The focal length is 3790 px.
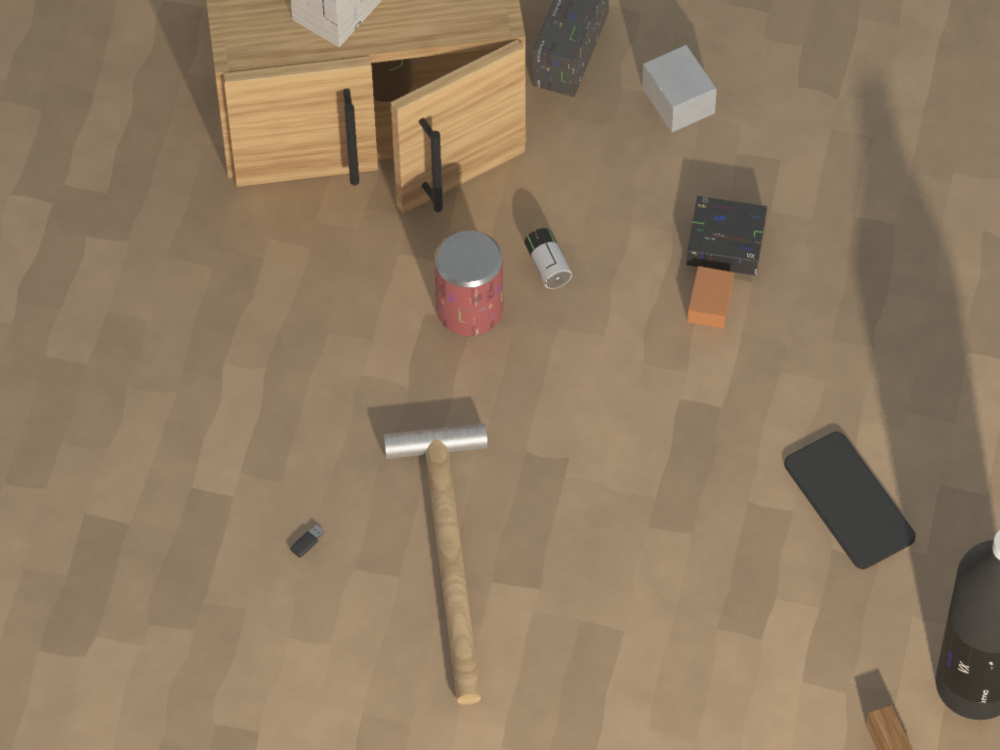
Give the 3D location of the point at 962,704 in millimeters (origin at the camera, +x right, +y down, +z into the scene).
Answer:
(478, 341, 3924)

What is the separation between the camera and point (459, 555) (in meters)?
4.024

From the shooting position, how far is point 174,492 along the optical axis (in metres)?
4.089

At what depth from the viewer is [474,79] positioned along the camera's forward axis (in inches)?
162.56

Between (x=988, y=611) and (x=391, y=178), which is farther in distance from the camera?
(x=391, y=178)

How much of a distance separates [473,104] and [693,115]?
29.2 centimetres

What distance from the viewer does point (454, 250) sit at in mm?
4114

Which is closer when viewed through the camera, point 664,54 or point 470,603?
point 470,603

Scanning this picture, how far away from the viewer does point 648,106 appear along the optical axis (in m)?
4.343

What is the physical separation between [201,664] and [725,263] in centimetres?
74.4

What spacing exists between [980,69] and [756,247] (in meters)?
0.376

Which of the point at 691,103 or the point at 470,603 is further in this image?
the point at 691,103

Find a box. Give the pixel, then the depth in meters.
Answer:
(567, 44), 4.302 meters

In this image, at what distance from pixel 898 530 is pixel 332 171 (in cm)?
77.0

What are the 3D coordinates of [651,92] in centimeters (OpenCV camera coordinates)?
(17.3, -32.3, 432.9)

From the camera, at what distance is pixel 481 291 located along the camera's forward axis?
4.108 metres

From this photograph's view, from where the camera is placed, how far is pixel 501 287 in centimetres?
414.6

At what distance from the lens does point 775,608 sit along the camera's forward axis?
401.2cm

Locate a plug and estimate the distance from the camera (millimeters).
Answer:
(307, 541), 4049 millimeters
